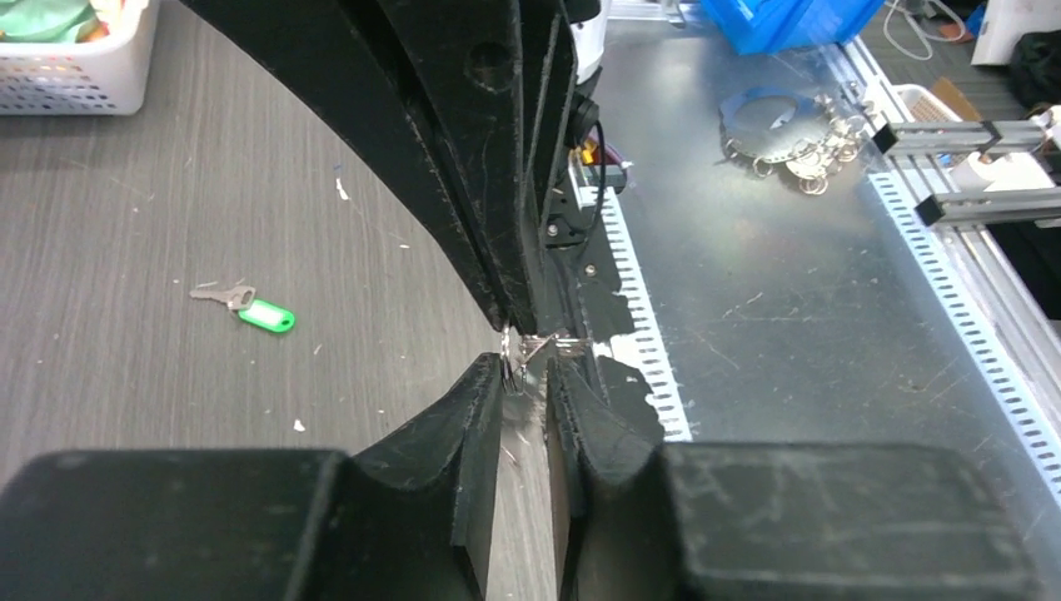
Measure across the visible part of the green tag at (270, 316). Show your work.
Physical size ~ 4.0 cm
Endpoints: (246, 308), (292, 325)
Size in pixels = sqrt((292 - 246)**2 + (325 - 308)**2) = 49 px
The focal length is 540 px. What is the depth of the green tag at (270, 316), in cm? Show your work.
Distance from the camera = focal length * physical size / size in pixels = 540 * 4.0 / 49 = 44.1 cm
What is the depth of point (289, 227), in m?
0.500
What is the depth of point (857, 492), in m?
0.033
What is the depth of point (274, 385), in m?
0.432
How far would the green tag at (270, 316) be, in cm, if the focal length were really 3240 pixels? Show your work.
Distance from the camera = focal length * physical size / size in pixels = 3240 * 4.0 / 49 = 264.5 cm
